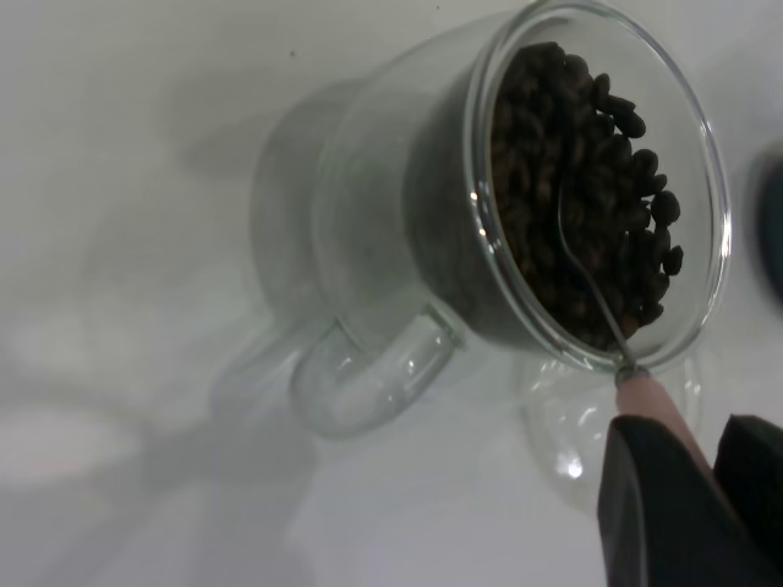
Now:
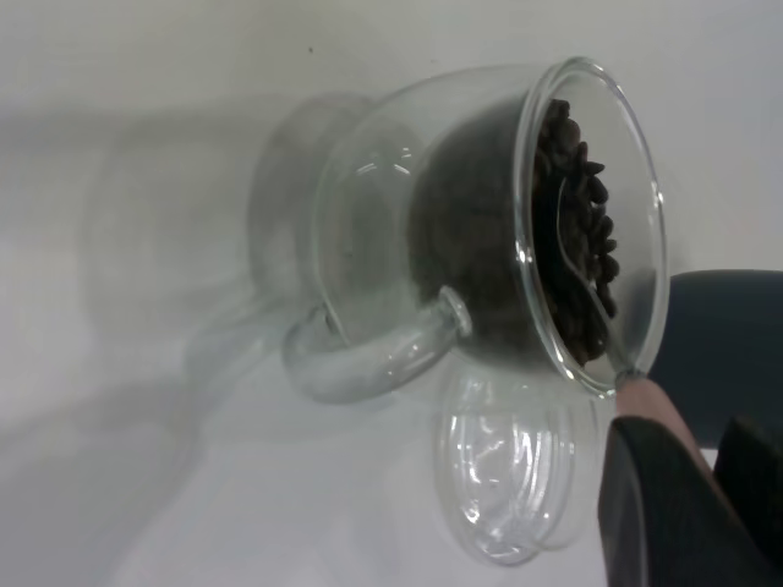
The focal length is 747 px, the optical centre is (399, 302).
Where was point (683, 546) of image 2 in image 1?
on the gripper
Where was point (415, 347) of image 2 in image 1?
[411, 363]
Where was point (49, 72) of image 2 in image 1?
[15, 174]
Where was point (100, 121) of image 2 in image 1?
[79, 202]
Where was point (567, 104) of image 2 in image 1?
[553, 45]
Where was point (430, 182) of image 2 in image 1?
[411, 174]
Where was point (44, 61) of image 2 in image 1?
[7, 165]
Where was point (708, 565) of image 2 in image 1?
on the gripper
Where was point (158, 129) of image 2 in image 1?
[139, 188]
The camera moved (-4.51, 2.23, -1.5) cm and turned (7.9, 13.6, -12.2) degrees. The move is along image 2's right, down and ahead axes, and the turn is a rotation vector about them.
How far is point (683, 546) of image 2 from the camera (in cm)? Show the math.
In image 1: it moves with the camera, so can't triangulate
Depth by eye ≈ 8.9 cm
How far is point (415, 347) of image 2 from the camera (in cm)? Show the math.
In image 1: (411, 363)
Lens distortion: small
Corrected for the turn = (411, 363) rotated by (-7.9, -13.6, 12.2) degrees = (205, 453)
Disparity in x = 205 - 415 = -210 px
Pixels from centre = 205 - 399 = -194 px
Depth = (focal length · move right - pixels from centre · move ahead) / disparity = (747 · (-4.51) - (-194) · (-1.5)) / (-210) = (-3368.97 - 291) / (-210) = -3659.97 / (-210) = 17.4 cm
